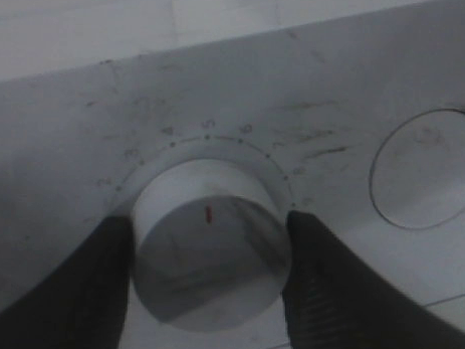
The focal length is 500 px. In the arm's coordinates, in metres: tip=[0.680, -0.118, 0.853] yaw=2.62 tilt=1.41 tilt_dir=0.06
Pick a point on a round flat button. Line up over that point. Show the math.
Round flat button: at (430, 169)
Going straight down, the gripper lands at: (204, 248)
Error right in the image ≈ -0.010 m (as if seen from straight overhead; perspective puts the point's pixel right of the landing spot)
Error up in the image ≈ 0.001 m
Image right, in the arm's axes = (cos(yaw), sin(yaw)) = (cos(2.62), sin(2.62)) = (-0.867, 0.498)
Image up, in the arm's axes = (-sin(yaw), cos(yaw)) = (-0.498, -0.867)
Move = error right × image right + error up × image up = -0.010 × (-0.867, 0.498) + 0.001 × (-0.498, -0.867) = (0.008, -0.006) m
New position = tip + move = (0.680, -0.118) + (0.008, -0.006) = (0.688, -0.124) m
Distance to move = √(0.008² + (-0.006)²) = 0.010 m
Already lined up (within 0.02 m)? 0.010 < 0.02, so yes
